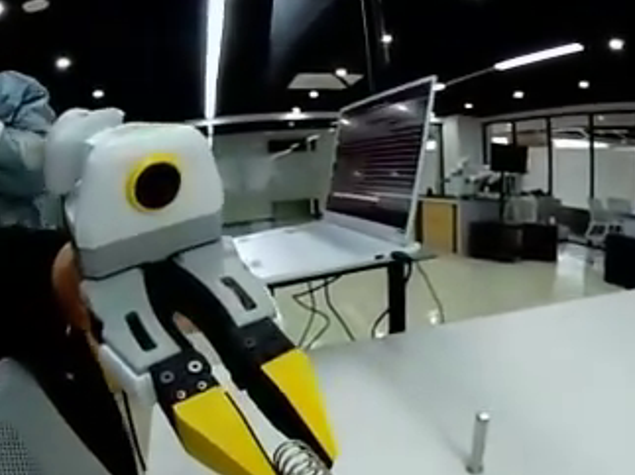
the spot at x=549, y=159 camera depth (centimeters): 547.7
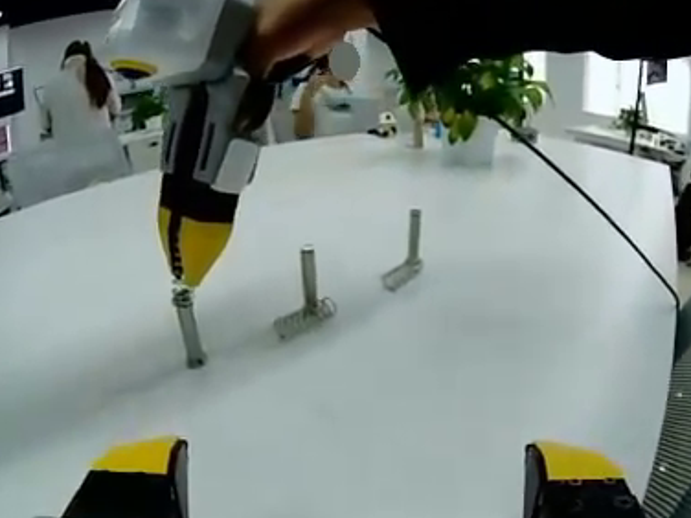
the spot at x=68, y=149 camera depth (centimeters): 101.9
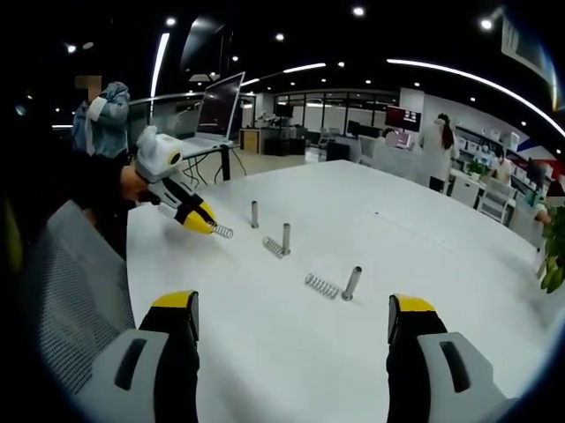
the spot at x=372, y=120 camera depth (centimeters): 493.5
